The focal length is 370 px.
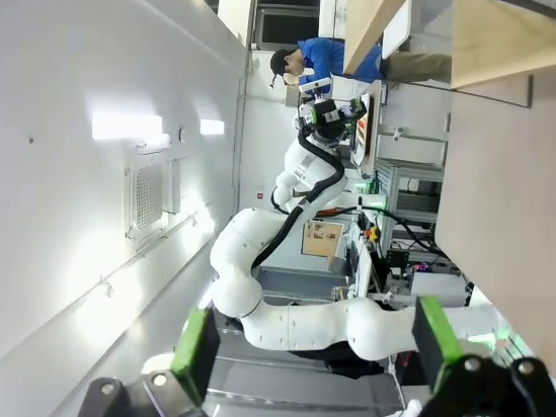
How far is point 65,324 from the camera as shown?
73.61 inches

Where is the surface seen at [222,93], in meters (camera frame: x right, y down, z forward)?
(-0.730, -1.485, 4.528)

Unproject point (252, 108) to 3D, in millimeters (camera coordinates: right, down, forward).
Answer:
(-372, -1437, 5117)

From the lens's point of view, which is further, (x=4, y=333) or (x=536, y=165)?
(x=4, y=333)

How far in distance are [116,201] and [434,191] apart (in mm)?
2330

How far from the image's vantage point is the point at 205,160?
4.23 meters

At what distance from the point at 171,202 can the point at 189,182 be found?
50.2 cm

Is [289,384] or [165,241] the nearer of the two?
[165,241]

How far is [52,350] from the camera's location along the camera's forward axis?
5.673 ft

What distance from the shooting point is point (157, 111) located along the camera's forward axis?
2912 mm

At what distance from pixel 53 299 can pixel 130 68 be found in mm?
1652

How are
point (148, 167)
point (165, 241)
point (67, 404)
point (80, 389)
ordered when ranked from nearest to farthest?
point (67, 404), point (80, 389), point (148, 167), point (165, 241)

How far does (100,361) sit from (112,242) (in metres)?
0.89

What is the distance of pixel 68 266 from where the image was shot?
193.4 centimetres

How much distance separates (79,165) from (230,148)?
329.9 centimetres

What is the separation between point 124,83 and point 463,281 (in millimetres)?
2741

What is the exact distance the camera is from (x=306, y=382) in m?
3.70

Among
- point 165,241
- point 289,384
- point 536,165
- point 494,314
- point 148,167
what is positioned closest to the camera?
point 536,165

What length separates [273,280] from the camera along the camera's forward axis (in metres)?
4.96

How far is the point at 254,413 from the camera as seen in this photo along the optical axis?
3233mm

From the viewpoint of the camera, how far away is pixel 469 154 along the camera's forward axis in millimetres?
771

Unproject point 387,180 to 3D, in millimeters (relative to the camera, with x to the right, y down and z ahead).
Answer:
(692, -177, 2233)
